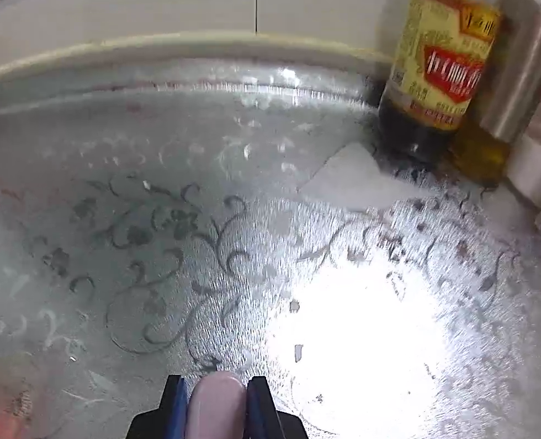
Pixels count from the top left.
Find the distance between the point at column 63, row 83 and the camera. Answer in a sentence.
From the viewpoint of this photo, the point at column 63, row 83 is 27.2 centimeters away.

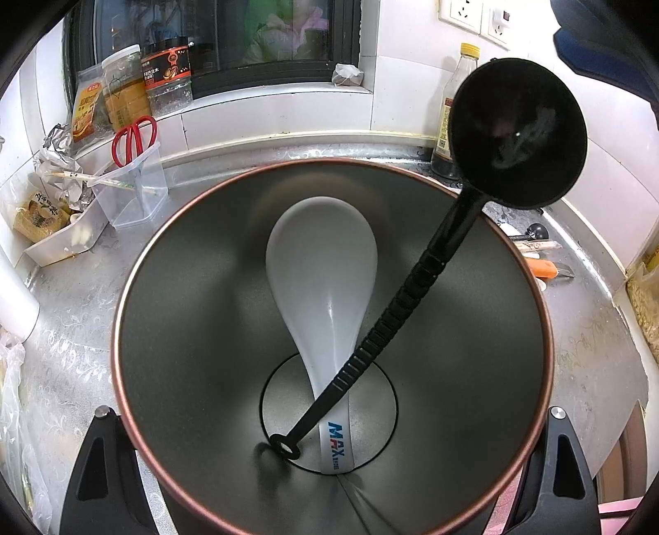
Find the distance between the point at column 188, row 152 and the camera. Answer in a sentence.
From the viewpoint of this photo, the point at column 188, row 152 is 31.2 centimeters away.

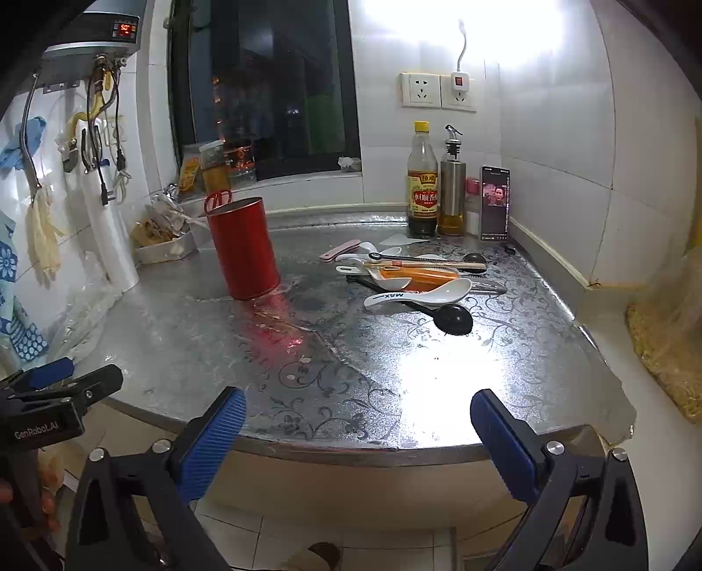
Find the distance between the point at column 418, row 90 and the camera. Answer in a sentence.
From the viewpoint of this photo, the point at column 418, row 90 is 43.3 centimeters away.

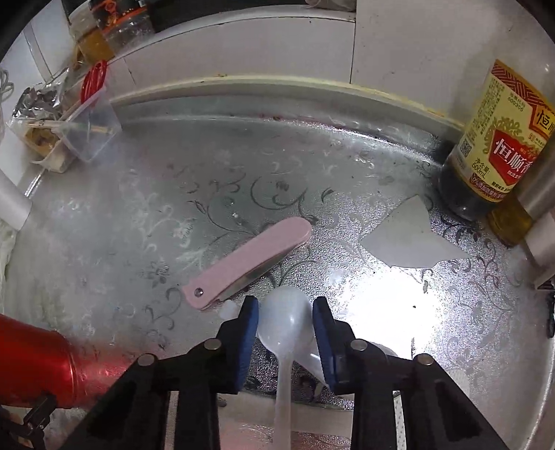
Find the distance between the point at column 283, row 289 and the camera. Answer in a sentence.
From the viewpoint of this photo, the point at column 283, row 289 is 13.7 centimeters away.

